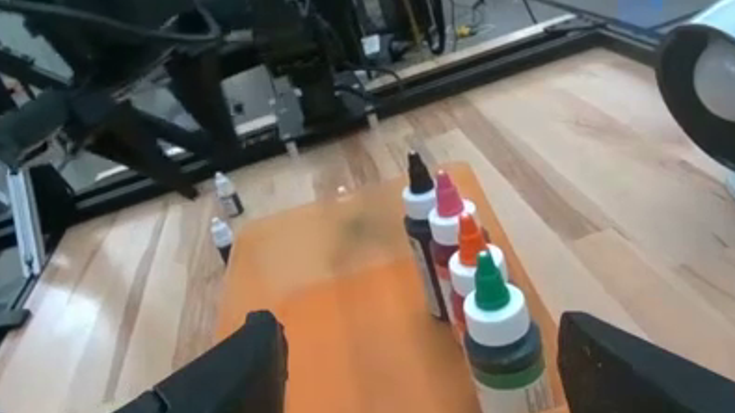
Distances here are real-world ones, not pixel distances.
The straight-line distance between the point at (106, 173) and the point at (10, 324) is 12 in.
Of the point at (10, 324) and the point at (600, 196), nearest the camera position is the point at (600, 196).
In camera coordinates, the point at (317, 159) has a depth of 29 in.
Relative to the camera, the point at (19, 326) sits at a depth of 23 in.
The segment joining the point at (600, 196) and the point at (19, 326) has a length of 21 in.
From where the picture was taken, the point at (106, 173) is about 33 in away.
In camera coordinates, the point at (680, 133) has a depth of 21 in.
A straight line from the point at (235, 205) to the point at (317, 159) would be 5 in long.
